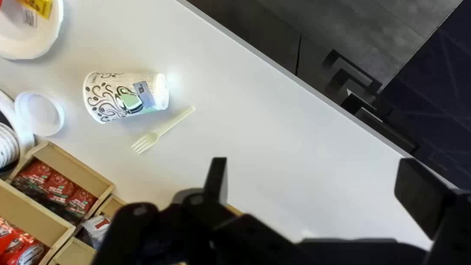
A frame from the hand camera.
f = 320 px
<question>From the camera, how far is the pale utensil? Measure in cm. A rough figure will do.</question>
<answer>The pale utensil appears at a camera distance of 60cm.</answer>
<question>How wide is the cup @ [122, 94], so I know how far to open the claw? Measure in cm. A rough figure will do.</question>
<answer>The width of the cup @ [122, 94] is 7cm.</answer>
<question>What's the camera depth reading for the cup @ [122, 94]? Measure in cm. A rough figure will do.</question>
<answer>In this image, the depth of the cup @ [122, 94] is roughly 50cm.</answer>
